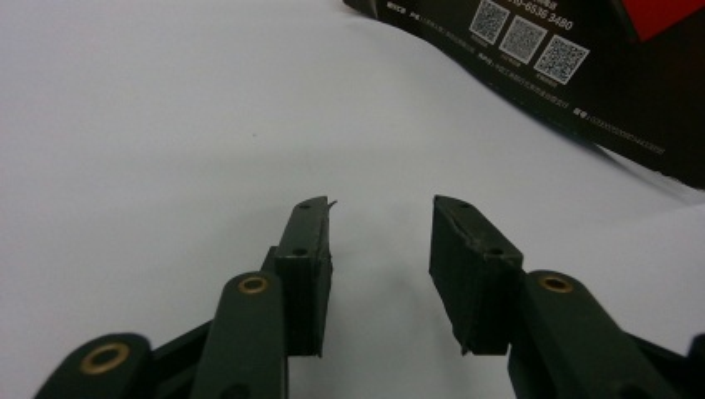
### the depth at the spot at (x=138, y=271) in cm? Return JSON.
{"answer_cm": 10.4}

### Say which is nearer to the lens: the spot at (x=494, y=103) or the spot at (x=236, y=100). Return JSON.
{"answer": "spot at (x=236, y=100)"}

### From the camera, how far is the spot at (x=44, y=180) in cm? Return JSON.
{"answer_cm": 11.5}

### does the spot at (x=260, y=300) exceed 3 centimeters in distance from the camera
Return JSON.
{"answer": true}

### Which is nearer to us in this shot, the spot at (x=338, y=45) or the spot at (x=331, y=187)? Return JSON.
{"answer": "spot at (x=331, y=187)"}

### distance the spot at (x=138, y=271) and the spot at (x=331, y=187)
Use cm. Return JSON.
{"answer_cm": 6.8}

